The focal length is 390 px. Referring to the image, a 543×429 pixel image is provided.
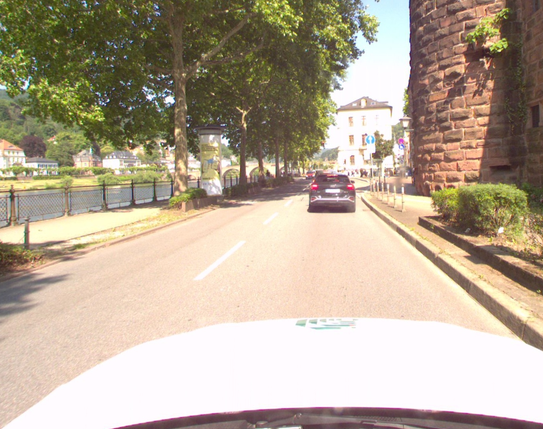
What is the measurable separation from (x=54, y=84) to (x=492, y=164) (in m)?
16.8

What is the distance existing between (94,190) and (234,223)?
8118mm

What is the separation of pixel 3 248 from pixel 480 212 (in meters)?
8.36

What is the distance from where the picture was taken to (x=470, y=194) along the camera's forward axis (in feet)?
20.1

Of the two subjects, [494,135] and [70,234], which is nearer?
[70,234]

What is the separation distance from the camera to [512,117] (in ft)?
44.0

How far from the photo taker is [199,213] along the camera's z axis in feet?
55.1

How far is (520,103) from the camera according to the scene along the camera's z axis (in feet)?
43.4

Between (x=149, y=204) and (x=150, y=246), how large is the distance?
1195 centimetres

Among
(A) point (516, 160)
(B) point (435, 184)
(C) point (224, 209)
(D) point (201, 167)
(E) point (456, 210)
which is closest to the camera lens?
(E) point (456, 210)

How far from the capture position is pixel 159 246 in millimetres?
9525

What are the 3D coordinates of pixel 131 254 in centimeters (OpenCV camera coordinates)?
(-282, 78, 859)

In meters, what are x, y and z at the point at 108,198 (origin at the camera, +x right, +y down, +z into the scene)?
(-7.28, -0.79, 18.82)

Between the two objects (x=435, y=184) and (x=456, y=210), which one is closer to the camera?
(x=456, y=210)

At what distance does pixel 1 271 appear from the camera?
762 cm

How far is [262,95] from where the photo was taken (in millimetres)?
35499

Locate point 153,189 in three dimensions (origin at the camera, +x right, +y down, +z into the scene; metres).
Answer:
(-6.54, -1.51, 23.16)

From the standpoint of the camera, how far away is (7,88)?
15.5 metres

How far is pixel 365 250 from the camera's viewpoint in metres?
7.41

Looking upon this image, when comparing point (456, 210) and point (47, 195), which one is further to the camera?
point (47, 195)

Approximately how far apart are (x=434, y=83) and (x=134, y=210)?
46.4 ft

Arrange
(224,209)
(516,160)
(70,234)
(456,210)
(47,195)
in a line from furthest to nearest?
1. (224,209)
2. (47,195)
3. (516,160)
4. (70,234)
5. (456,210)

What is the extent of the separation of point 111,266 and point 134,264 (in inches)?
15.1
